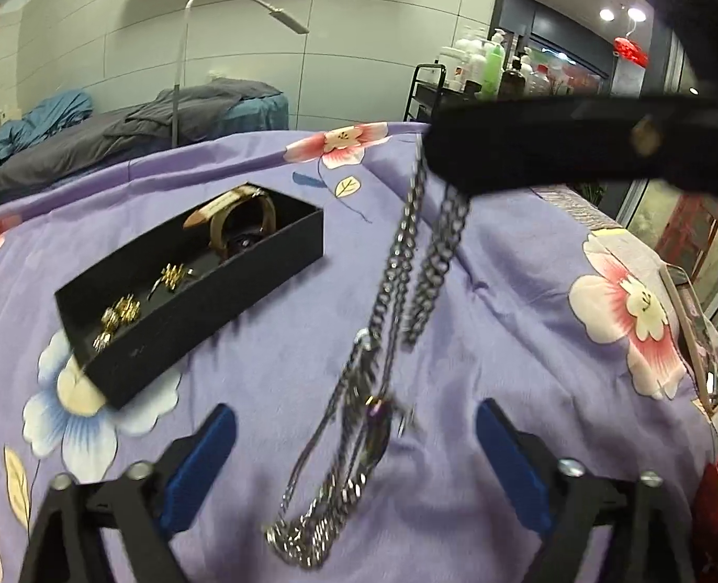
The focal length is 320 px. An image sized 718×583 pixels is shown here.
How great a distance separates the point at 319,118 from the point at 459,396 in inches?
54.75

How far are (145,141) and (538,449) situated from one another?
953 mm

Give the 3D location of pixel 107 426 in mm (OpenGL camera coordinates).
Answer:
(-144, -74, -128)

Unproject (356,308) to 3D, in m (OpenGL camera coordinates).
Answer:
(-0.002, -0.011, -0.213)

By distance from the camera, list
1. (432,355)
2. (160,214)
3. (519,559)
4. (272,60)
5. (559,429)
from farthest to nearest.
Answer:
(272,60), (160,214), (432,355), (559,429), (519,559)

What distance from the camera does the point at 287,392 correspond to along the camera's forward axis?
0.16 metres

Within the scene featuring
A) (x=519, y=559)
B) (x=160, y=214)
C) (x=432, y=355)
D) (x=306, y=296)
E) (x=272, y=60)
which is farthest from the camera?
(x=272, y=60)

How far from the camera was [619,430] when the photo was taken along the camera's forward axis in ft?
0.41

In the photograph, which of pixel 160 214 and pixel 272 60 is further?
pixel 272 60

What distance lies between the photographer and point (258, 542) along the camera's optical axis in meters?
0.10

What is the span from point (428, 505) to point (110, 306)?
25.1cm

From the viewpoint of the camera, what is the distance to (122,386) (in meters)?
0.14

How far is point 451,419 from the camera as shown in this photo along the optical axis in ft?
0.49

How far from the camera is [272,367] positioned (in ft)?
0.57

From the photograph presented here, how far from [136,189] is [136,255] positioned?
0.660 feet

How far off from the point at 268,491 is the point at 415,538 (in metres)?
0.07

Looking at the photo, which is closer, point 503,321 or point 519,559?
point 519,559

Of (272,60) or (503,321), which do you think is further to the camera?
(272,60)

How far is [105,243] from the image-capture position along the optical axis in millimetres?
258

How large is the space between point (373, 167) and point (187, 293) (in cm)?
28.0

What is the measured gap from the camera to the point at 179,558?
8.6 cm

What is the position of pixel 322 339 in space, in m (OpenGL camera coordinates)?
(-0.022, -0.029, -0.193)

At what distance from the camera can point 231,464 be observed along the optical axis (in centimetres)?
12.8
